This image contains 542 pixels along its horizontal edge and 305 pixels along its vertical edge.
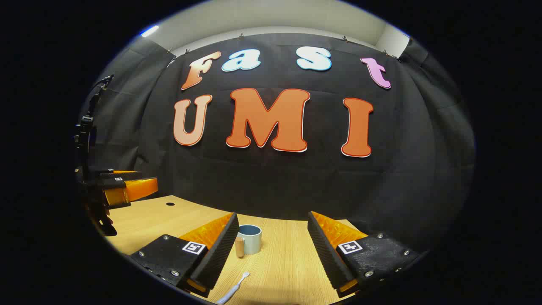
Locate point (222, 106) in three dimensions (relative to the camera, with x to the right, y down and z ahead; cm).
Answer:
(-25.8, -29.7, 63.6)

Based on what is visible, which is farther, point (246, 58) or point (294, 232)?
point (246, 58)

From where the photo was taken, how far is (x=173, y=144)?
68.3 centimetres

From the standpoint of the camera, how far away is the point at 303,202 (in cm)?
60.8

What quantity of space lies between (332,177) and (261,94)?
573mm

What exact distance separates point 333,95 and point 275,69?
0.350 m

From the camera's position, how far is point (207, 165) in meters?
0.663

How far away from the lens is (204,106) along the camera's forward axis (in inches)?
25.32

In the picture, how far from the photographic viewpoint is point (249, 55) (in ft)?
2.071

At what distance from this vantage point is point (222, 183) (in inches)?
25.84

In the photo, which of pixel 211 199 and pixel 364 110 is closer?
pixel 364 110

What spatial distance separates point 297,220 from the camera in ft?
2.037

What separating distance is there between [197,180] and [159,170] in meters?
0.308

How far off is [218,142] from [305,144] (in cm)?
42.7

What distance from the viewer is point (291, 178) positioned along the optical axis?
0.607 m

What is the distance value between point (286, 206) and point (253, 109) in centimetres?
55.2

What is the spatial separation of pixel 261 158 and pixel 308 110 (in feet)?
1.095

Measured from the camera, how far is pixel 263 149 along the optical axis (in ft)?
2.019

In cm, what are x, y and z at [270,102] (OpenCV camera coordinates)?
(-0.6, -29.2, 61.0)

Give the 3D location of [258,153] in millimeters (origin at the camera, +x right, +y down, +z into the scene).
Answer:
(-60, -13, 618)

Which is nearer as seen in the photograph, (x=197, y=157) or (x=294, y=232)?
(x=294, y=232)
